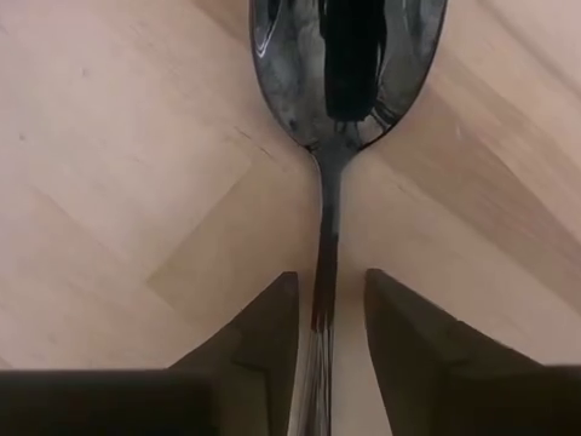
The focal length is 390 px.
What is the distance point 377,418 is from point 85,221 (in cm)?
9.8

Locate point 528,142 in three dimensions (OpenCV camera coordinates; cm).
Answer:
(6.1, -2.0, 10.0)

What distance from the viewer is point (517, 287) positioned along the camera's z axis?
0.106m

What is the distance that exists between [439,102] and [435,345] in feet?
0.205

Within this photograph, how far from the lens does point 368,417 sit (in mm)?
113

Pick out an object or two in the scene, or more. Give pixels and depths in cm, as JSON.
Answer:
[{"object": "dark shiny spoon", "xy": [347, 73], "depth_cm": 8.8}]

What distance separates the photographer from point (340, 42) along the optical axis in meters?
0.085

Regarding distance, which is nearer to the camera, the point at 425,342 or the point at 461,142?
the point at 425,342

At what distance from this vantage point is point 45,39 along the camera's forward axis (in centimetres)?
9.8

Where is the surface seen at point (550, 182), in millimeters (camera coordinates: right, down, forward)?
(68, -9, 102)

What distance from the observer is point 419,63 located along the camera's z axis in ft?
0.289

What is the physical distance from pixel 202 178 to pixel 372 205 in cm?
4.5

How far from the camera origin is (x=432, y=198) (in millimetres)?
103

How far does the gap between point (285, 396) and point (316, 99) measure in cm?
6.3

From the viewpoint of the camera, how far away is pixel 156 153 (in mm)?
102

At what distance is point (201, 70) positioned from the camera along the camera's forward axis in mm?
99

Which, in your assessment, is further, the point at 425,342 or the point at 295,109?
the point at 295,109

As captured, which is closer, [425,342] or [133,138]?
[425,342]
